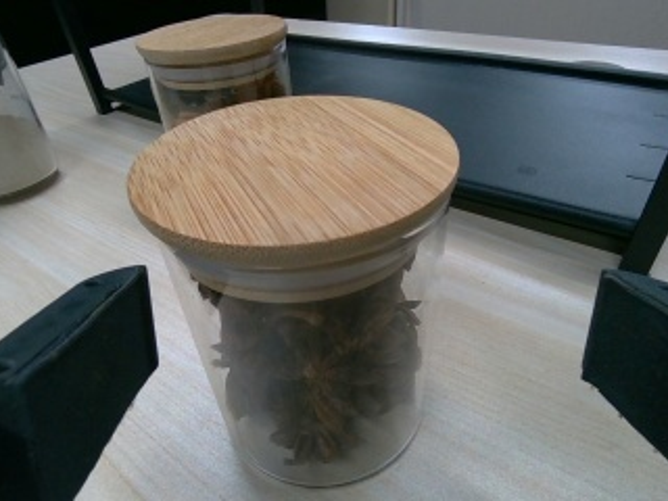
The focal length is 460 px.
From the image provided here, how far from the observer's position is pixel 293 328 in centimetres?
8.2

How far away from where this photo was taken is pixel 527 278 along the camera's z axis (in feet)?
0.651

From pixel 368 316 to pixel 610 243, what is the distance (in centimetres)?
17.2

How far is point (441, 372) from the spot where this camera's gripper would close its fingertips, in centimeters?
6.6

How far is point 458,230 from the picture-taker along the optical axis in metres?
0.226

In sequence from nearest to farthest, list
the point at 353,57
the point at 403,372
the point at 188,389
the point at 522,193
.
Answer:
the point at 403,372 < the point at 188,389 < the point at 522,193 < the point at 353,57

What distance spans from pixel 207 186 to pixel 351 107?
0.043m

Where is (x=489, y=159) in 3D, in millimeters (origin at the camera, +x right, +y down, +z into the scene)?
(90, -53, 264)

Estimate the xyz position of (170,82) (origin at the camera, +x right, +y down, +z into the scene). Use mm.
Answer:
(-64, -65, 175)

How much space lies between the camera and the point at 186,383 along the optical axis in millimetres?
158

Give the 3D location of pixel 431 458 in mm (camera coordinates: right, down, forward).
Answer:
(28, 61, 134)

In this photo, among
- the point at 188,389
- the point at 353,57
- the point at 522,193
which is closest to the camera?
the point at 188,389

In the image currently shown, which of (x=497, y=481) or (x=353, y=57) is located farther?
(x=353, y=57)

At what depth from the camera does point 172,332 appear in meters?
0.177

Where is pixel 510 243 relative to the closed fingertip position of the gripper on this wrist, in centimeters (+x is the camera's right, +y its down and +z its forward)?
(7.7, -1.0, 10.5)

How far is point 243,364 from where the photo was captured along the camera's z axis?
9.3cm

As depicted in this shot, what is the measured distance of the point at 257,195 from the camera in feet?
0.251

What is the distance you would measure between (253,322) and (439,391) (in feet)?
0.303

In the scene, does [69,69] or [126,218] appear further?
[69,69]

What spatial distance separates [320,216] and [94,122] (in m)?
0.369

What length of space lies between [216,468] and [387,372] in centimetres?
6.9

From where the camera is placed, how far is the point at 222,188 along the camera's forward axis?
0.258ft

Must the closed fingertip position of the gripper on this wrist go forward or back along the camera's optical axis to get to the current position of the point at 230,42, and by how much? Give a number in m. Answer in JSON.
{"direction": "forward", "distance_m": 0.055}

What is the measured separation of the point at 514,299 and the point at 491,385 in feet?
0.153

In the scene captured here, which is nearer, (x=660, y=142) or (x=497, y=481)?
(x=497, y=481)

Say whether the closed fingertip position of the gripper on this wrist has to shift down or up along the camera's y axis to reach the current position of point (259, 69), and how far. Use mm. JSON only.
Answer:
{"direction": "up", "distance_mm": 77}

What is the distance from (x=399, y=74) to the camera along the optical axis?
15.62 inches
